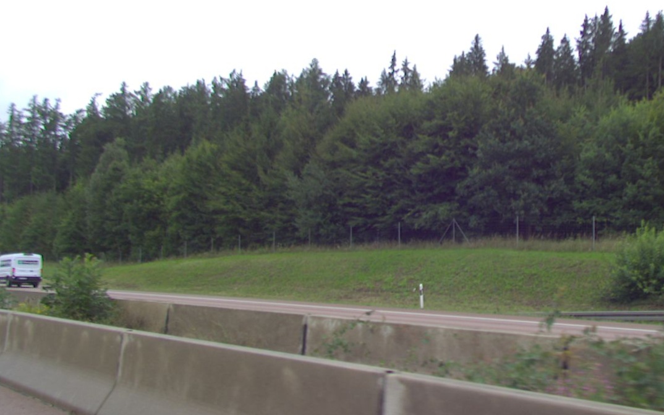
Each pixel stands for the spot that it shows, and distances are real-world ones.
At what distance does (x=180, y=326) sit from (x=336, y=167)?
4427 centimetres

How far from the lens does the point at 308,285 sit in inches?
1617

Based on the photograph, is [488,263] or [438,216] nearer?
[488,263]

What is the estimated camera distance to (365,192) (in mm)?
48129

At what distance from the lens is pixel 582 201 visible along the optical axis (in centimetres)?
3557

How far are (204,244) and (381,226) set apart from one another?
2862 centimetres

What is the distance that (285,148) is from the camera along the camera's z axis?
5758cm

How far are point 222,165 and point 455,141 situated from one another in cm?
2986

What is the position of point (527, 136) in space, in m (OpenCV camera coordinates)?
(11.94, -4.25, 36.77)

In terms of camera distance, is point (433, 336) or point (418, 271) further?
point (418, 271)

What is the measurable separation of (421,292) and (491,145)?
1087cm

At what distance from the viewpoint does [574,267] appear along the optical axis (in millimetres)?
29084

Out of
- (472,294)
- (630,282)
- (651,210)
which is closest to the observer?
(630,282)

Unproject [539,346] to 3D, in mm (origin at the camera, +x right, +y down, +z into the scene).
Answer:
(4041, 2636, 11514)

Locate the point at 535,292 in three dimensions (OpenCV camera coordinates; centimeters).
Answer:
(960, 390, 2804)

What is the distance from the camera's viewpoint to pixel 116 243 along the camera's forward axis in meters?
82.3

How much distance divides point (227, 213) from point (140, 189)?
19898 millimetres

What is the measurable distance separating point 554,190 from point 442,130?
36.6 feet

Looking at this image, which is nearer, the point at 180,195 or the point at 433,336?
the point at 433,336

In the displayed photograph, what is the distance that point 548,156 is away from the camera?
123 feet

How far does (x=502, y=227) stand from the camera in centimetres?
3983

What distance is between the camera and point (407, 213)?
45.1 m

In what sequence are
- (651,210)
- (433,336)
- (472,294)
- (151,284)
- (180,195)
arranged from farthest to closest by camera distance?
1. (180,195)
2. (151,284)
3. (651,210)
4. (472,294)
5. (433,336)
